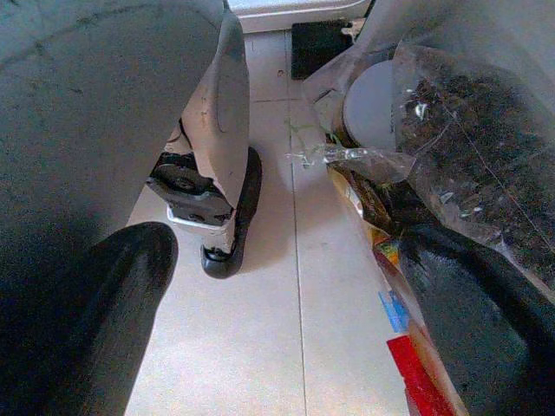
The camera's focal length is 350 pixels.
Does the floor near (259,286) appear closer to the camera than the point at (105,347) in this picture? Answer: no
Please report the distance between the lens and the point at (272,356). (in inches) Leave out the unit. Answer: 21.6
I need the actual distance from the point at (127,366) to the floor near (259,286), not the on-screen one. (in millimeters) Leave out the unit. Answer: 496
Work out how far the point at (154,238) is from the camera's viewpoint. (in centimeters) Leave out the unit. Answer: 8.4
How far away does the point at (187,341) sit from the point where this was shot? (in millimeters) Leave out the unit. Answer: 557
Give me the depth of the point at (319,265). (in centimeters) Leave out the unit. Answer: 55.9
